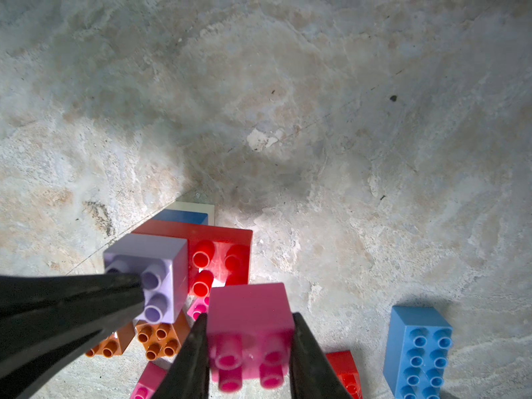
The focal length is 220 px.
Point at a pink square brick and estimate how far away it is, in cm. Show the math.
Location: (250, 319)
Opposite edges: (207, 340), (293, 333)
Size in pixels = sqrt((293 - 207)^2 + (340 - 333)^2) = 86 px
Physical size: about 3.1 cm
Depth = focal length * physical size / size in pixels = 220 * 3.1 / 86 = 7.9 cm
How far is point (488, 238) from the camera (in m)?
0.157
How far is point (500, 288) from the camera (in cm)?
16.5
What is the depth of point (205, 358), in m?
0.082
